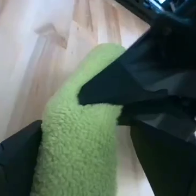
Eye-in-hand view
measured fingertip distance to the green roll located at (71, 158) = 2.9 cm
